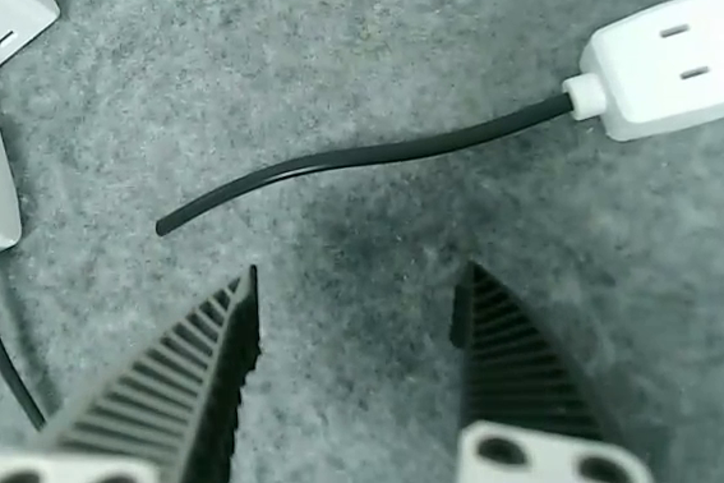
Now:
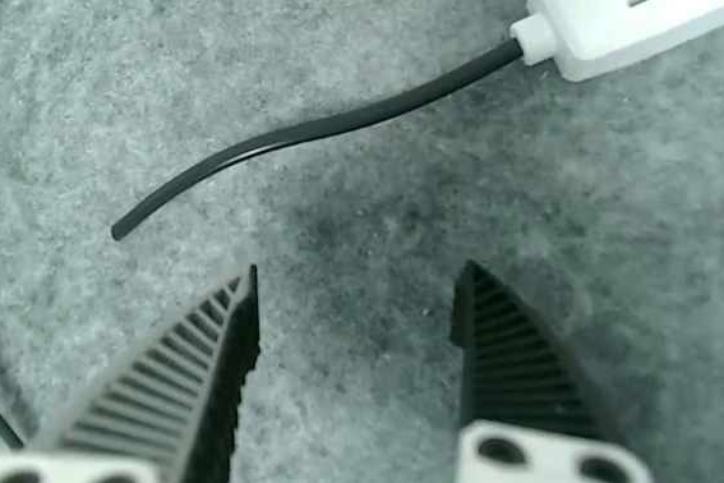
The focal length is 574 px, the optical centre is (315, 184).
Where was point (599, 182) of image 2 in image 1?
[632, 237]
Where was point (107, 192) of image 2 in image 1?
[156, 189]
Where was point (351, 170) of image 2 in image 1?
[396, 198]
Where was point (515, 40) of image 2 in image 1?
[566, 94]
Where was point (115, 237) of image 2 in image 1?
[159, 232]
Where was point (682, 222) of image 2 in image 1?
[706, 285]
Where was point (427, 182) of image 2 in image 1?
[468, 217]
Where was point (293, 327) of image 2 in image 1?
[323, 341]
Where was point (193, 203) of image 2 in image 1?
[238, 210]
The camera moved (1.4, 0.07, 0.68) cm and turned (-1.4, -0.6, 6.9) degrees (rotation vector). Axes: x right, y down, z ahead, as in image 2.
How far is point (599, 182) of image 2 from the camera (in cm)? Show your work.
Match in image 1: (632, 237)
Lens distortion: small
Corrected for the turn = (632, 237) rotated by (1.4, 0.6, -6.9) degrees = (643, 184)
Parallax in x = 643 - 599 = 44 px
Pixels from centre = 643 - 315 = 328 px
Depth = (focal length · move right - pixels from centre · move ahead) / parallax = (574 · 1.4 - 328 · 0.68) / 44 = (803.6 - 223.04) / 44 = 580.56 / 44 = 13.2 cm
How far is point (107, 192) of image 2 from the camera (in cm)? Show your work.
Match in image 1: (156, 189)
Lens distortion: small
Corrected for the turn = (156, 189) rotated by (1.4, 0.6, -6.9) degrees = (163, 194)
Parallax in x = 163 - 107 = 56 px
Pixels from centre = 163 - 315 = -152 px
Depth = (focal length · move right - pixels from centre · move ahead) / parallax = (574 · 1.4 - (-152) · 0.68) / 56 = (803.6 - (-103.36)) / 56 = 906.96 / 56 = 16.2 cm
